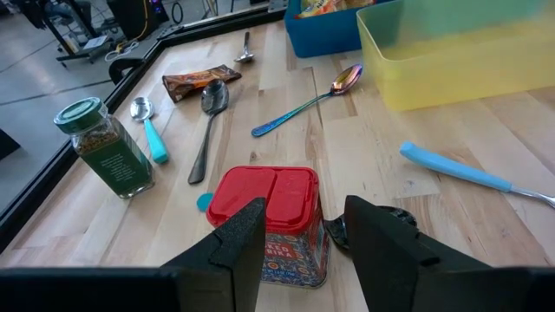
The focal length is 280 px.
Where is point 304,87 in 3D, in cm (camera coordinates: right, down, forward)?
(3.7, -10.6, 41.4)

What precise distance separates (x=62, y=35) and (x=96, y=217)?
501.2cm

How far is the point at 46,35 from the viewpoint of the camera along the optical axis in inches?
206.38

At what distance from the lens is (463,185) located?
23.4 centimetres

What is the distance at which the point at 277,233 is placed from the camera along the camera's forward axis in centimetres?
15.5

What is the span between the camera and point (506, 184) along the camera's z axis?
0.219m

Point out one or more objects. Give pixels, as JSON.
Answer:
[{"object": "red-lidded tin", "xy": [270, 216]}]

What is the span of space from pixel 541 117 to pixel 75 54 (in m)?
4.889

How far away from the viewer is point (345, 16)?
42.9 centimetres

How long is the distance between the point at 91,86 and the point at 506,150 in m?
3.978

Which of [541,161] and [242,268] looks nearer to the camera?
[242,268]

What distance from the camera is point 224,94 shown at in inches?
16.85

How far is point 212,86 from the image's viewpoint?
0.431m

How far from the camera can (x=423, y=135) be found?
28.7 centimetres

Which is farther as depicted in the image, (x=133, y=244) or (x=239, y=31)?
(x=239, y=31)

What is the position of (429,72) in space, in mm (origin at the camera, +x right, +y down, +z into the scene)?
(152, -88, 282)

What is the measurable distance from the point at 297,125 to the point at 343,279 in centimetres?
19.8

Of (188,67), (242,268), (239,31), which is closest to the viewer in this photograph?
(242,268)
